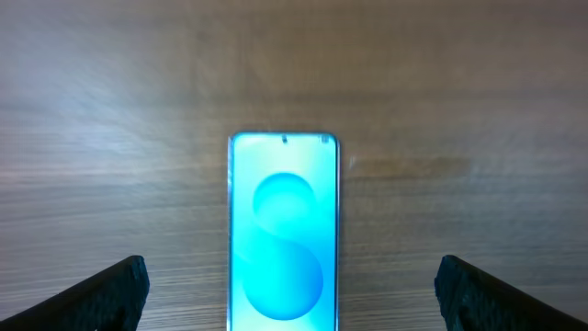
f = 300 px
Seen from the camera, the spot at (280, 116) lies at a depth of 20.1 centimetres.
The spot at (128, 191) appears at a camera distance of 19.4 centimetres.
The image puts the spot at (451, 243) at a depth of 20.5 centimetres.
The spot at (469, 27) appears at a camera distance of 21.1 centimetres.
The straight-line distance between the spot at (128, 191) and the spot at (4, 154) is 8.2 centimetres.
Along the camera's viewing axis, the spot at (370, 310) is 20.1 centimetres out.
